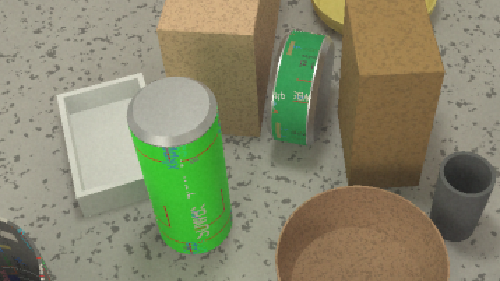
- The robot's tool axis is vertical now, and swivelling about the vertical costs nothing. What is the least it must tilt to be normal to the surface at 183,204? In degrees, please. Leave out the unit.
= 90
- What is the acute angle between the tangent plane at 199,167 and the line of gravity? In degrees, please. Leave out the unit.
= 0
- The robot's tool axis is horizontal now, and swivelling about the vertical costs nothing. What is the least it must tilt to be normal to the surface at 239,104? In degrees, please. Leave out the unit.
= 0
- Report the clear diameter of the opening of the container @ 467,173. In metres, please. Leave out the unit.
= 0.031
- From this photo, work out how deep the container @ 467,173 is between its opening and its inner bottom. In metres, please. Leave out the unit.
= 0.059
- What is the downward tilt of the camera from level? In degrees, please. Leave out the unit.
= 53
